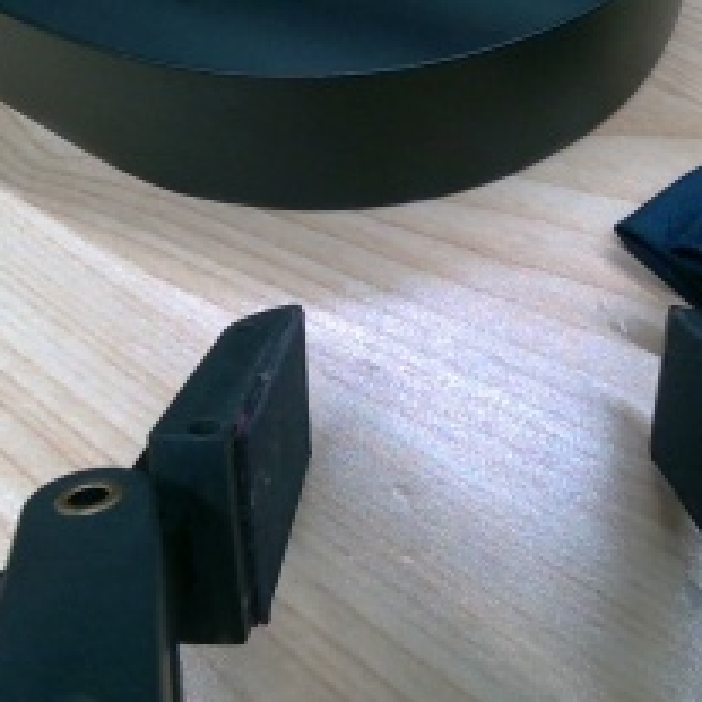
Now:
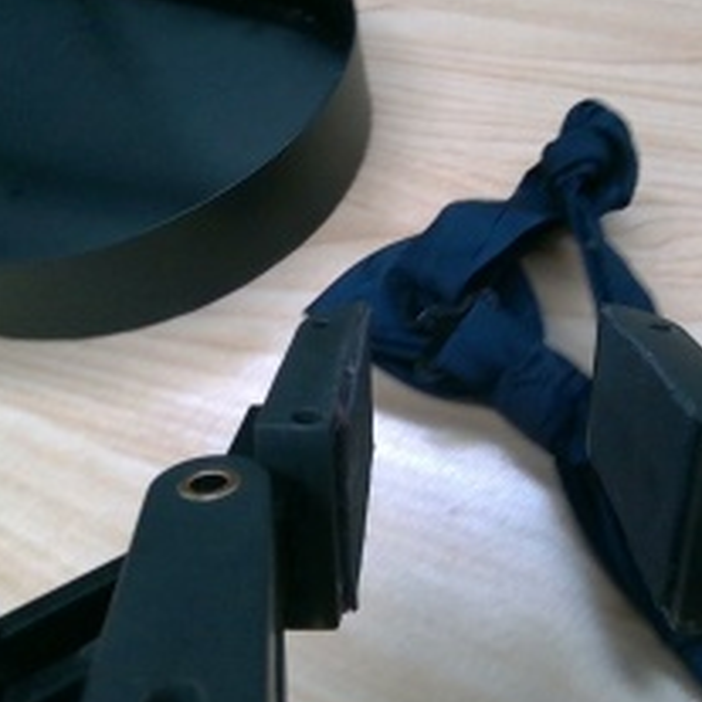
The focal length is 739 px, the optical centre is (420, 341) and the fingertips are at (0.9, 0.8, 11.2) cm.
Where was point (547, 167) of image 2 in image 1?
out of view
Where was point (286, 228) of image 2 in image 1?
[575, 107]
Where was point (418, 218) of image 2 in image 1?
out of view
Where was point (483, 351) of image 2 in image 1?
out of view
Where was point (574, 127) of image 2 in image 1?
out of view
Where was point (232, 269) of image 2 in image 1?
[496, 149]
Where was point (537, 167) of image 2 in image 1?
out of view
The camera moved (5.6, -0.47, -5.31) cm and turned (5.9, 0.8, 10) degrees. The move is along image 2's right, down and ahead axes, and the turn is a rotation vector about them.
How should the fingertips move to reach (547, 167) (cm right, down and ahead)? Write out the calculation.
In image 1: out of view, so can't triangulate
Estimated depth ≈ 16.4 cm
Right of the camera = (x − centre x) × depth ÷ focal length = (547 − 420) × 16.4 ÷ 739 = 2.8 cm
Down from the camera = (y − centre y) × depth ÷ focal length = (167 − 341) × 16.4 ÷ 739 = -3.9 cm
From the fingertips = (right, down, depth) − fingertips = (2.8, -3.9, 16.4) − (0.9, 0.8, 11.2) = (1.9, -4.7, 5.2) cm
Would the fingertips close on that exact spot? no
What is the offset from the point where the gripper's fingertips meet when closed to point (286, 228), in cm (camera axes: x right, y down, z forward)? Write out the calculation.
In image 1: (575, 107)
Lens distortion: small
Corrected for the turn = (575, 107) rotated by (-5.9, -0.8, -10) degrees = (525, 167)
Parallax in x = 525 − 286 = 239 px
Pixels from centre = 525 − 420 = 105 px
Depth = (focal length × move right − pixels from centre × move ahead) ÷ parallax = (739 × 5.6 − 105 × (-5.31)) ÷ 239 = (4138.4 − (-557.55)) ÷ 239 = 4695.95 ÷ 239 = 19.6 cm
Right of the camera = (x − centre x) × depth ÷ focal length = (286 − 420) × 19.6 ÷ 739 = -3.6 cm
Down from the camera = (y − centre y) × depth ÷ focal length = (228 − 341) × 19.6 ÷ 739 = -3.0 cm
From the fingertips = (right, down, depth) − fingertips = (-3.6, -3.0, 19.6) − (0.9, 0.8, 11.2) = (-4.5, -3.8, 8.4) cm
Would the fingertips close on that exact spot? no
